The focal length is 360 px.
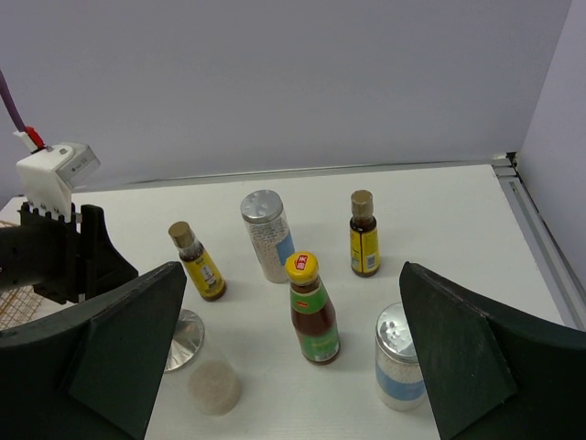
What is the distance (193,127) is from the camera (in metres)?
0.734

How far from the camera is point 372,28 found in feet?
1.838

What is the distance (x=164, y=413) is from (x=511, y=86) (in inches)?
28.81

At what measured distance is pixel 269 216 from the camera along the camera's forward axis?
0.475 meters

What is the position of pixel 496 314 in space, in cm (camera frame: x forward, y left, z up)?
(8.6, -5.0, -2.3)

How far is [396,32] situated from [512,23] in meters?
0.169

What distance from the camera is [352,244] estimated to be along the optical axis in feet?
1.681

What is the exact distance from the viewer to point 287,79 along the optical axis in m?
0.637

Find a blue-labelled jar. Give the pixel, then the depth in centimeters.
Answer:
[400,358], 33.0 centimeters

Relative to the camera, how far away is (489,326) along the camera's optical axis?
0.081 metres

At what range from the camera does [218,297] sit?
0.571 m

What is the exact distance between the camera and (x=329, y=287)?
551 millimetres

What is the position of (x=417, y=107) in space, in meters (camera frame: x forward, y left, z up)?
(0.651, -0.232, 0.201)

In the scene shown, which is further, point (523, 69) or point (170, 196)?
point (170, 196)

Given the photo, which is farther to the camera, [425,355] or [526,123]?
[526,123]

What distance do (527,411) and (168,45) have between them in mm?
684

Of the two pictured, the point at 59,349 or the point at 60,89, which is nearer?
the point at 59,349

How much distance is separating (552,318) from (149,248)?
25.43 inches
